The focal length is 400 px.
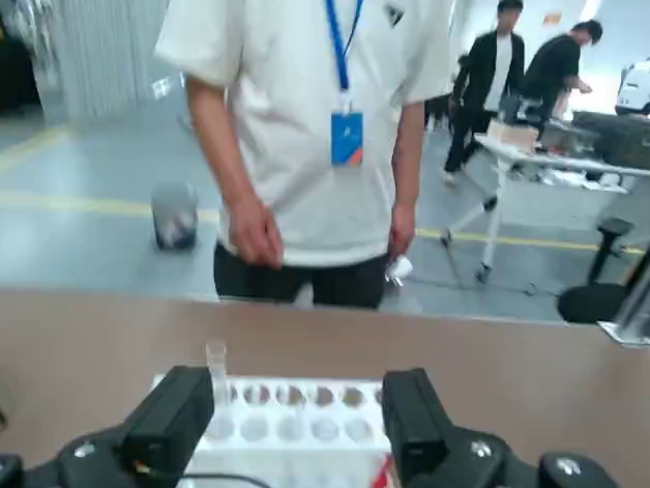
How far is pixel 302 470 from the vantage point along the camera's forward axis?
34.5 centimetres

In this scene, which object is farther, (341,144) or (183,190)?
(183,190)

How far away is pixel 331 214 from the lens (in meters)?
0.722

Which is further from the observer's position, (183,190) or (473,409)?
(183,190)

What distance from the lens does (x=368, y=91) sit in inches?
25.00

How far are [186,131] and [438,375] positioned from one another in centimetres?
454.2

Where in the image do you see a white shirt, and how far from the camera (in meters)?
(312, 140), 0.643 meters

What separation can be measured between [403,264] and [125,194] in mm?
1945

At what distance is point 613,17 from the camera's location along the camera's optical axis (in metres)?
4.685

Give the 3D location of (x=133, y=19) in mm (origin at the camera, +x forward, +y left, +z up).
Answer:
(5174, 2483, 2909)

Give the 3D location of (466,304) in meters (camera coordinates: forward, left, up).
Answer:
(2.092, -0.742, -0.315)

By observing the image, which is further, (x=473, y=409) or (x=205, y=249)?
(x=205, y=249)

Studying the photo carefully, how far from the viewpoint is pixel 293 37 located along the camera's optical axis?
1.906 ft

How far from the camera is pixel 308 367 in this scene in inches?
20.05

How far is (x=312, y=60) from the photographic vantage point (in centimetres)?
59.6

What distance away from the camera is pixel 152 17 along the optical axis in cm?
587.3

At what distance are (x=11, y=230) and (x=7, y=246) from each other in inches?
7.02

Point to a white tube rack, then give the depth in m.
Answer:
(291, 421), 0.324 m

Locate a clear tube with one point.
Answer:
[216,361]

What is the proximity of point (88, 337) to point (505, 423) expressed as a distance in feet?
1.719
